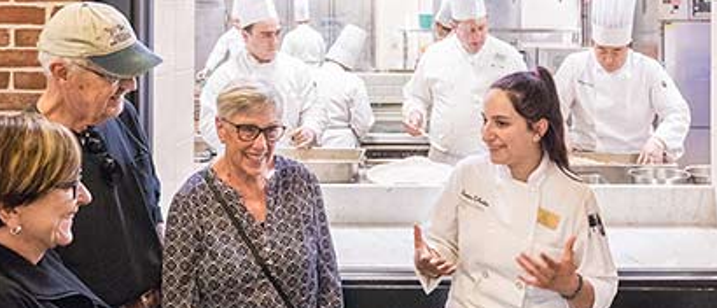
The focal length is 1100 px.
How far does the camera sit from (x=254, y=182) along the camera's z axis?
3.05 meters

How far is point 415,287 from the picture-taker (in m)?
3.58

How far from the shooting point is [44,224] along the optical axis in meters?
2.06

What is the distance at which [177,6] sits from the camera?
427 centimetres

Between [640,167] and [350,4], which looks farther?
[350,4]

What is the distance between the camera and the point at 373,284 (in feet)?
11.8

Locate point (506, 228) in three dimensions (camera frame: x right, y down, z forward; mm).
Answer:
(405, 204, 2987)

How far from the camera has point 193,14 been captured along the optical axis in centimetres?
457

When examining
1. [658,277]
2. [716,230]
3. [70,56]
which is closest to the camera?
[70,56]

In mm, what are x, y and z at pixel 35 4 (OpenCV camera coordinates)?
(-1020, -474, 3593)

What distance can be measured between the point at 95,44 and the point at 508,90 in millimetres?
1081

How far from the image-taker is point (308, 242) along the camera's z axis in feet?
10.0

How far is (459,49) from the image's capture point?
19.4 feet

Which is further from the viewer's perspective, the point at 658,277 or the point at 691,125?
the point at 691,125

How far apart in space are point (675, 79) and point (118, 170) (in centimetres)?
462

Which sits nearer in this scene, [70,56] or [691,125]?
[70,56]

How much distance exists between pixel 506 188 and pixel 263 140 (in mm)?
674

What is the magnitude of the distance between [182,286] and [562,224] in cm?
103

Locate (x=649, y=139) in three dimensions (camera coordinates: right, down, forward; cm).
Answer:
(151, -8, 560)

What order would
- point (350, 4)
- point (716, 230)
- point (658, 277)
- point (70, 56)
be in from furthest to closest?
1. point (350, 4)
2. point (716, 230)
3. point (658, 277)
4. point (70, 56)

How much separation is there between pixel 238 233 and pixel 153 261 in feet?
0.82

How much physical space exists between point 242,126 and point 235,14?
2903 millimetres

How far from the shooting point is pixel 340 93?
21.6 feet
